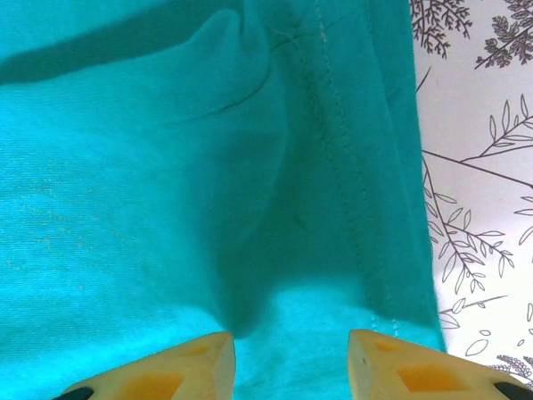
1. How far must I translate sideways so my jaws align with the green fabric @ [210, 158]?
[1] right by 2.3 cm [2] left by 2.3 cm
2
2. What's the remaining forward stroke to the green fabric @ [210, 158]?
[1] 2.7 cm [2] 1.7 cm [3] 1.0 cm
1
